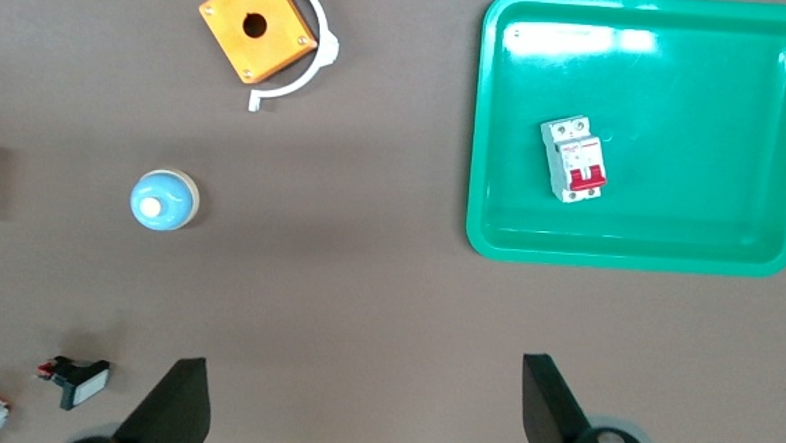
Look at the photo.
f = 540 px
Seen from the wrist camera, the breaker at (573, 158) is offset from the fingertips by 6.6 in right.
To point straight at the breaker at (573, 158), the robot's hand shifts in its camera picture up.
